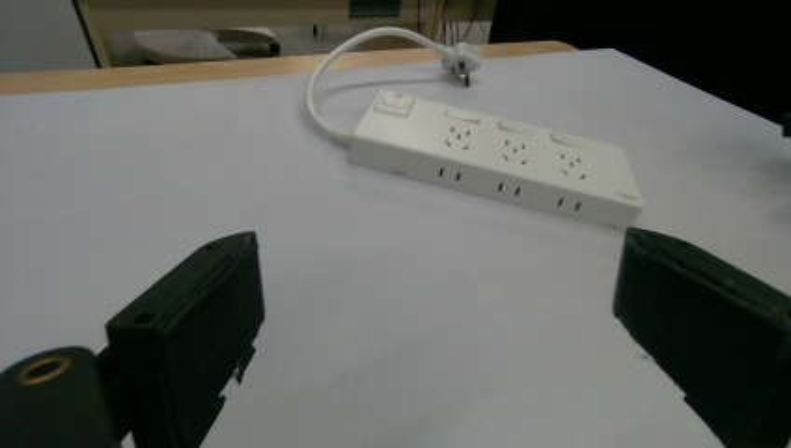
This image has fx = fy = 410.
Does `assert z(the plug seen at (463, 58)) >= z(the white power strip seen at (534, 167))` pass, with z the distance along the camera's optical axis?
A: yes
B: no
A: yes
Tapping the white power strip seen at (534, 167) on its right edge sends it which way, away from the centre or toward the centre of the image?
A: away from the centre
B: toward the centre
B: toward the centre
